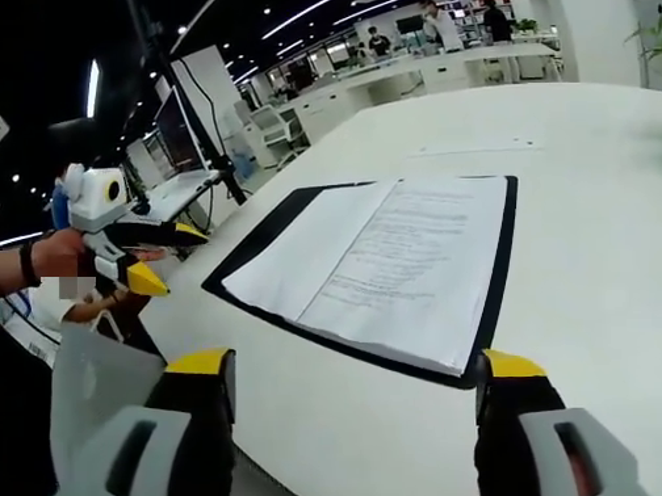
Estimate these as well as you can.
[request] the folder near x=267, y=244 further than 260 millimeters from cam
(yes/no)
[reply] yes
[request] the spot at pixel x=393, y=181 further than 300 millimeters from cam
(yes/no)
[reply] yes
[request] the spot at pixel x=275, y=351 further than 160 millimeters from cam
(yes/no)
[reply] yes
